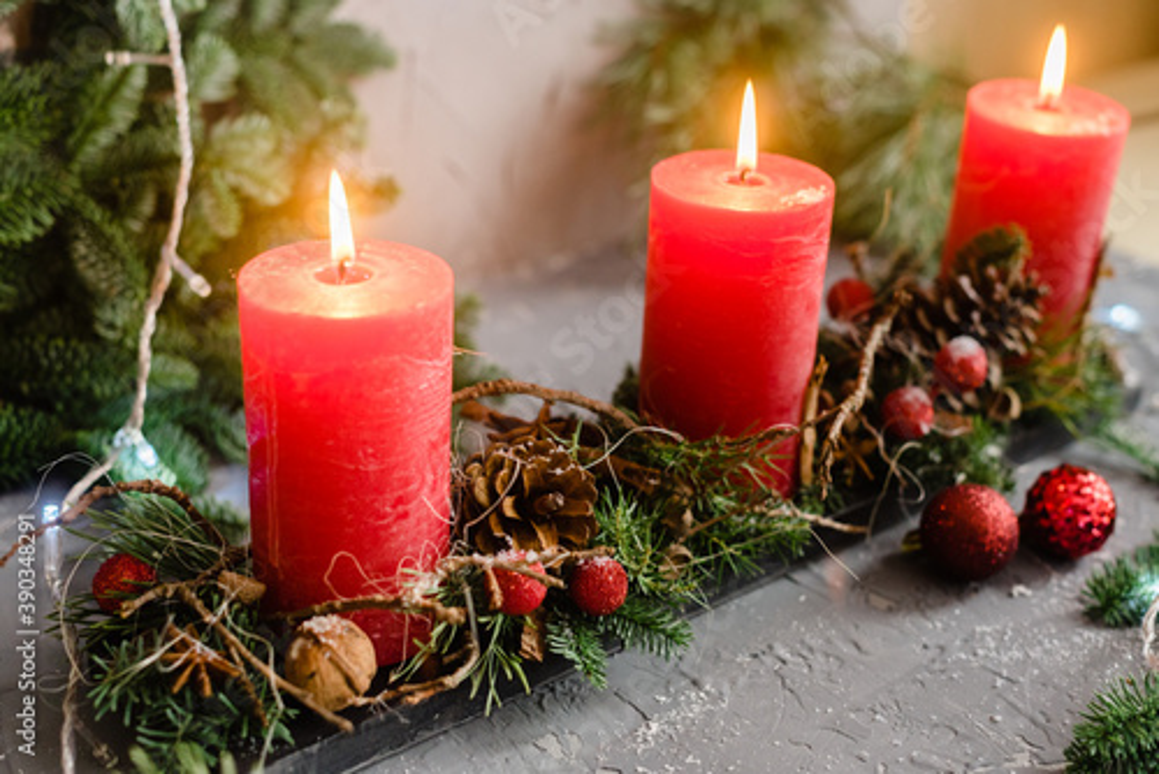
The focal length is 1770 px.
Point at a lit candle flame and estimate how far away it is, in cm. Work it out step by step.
Location: (339, 228)
Opposite edges: (334, 172), (344, 274)
Span in pixels = √((344 - 334)² + (274 - 172)²) = 102 px
Real span ≈ 3.1 cm
Distance = focal length × real span / span in pixels = 1770 × 3.1 / 102 = 53.8 cm
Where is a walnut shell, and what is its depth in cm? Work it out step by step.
Location: (330, 661)
Opposite edges: (300, 626), (362, 694)
Span in pixels = √((362 - 300)² + (694 - 626)²) = 92 px
Real span ≈ 2.7 cm
Distance = focal length × real span / span in pixels = 1770 × 2.7 / 92 = 51.9 cm
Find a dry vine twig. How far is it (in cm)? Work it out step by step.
Location: (856, 392)
Opposite edges: (821, 497), (898, 295)
Span in pixels = √((898 - 821)² + (497 - 295)²) = 216 px
Real span ≈ 7.4 cm
Distance = focal length × real span / span in pixels = 1770 × 7.4 / 216 = 60.6 cm
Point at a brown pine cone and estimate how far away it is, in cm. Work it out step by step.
Location: (527, 499)
Opposite edges: (462, 497), (594, 501)
Span in pixels = √((594 - 462)² + (501 - 497)²) = 132 px
Real span ≈ 4.3 cm
Distance = focal length × real span / span in pixels = 1770 × 4.3 / 132 = 57.7 cm
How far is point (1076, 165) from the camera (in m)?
0.695
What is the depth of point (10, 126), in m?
0.632
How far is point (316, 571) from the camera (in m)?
0.544
